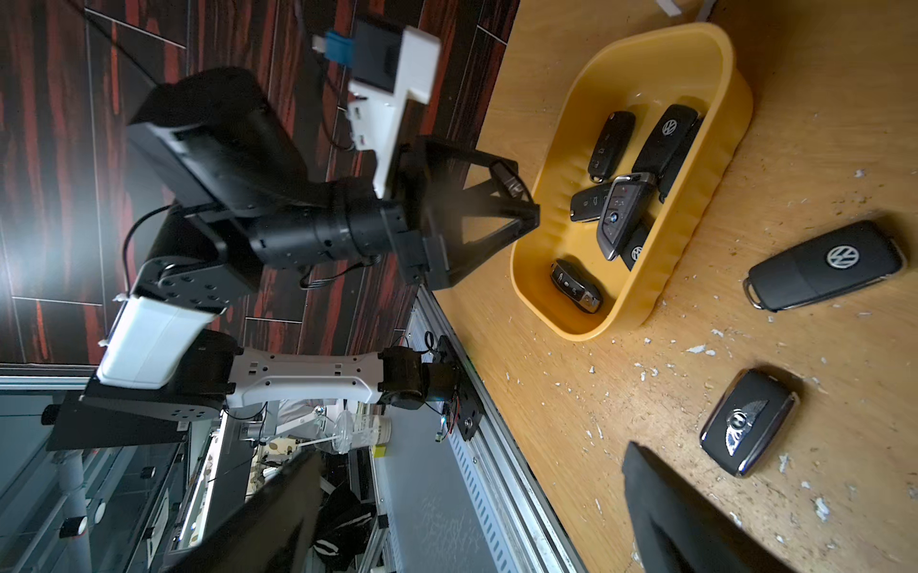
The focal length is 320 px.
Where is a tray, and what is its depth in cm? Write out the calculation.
Location: (667, 66)
Endpoints: (553, 137), (702, 214)
Span in pixels = √((702 − 553)² + (214 − 137)²) = 168 px
Actual span ≈ 16.6 cm
Depth = focal length × actual span / span in pixels = 320 × 16.6 / 168 = 31.6 cm
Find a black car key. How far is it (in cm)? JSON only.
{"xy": [843, 273], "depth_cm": 18.4}
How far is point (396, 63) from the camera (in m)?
0.17
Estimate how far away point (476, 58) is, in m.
0.68
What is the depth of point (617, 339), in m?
0.32
